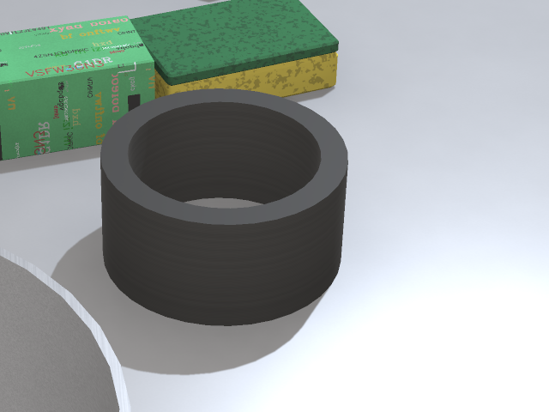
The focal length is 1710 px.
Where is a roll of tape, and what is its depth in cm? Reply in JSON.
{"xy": [222, 244], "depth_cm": 63.5}
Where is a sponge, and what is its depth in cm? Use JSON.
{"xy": [240, 48], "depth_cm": 78.3}
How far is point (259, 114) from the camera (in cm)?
70.2
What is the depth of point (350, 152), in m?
0.762
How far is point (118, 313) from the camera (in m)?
0.662
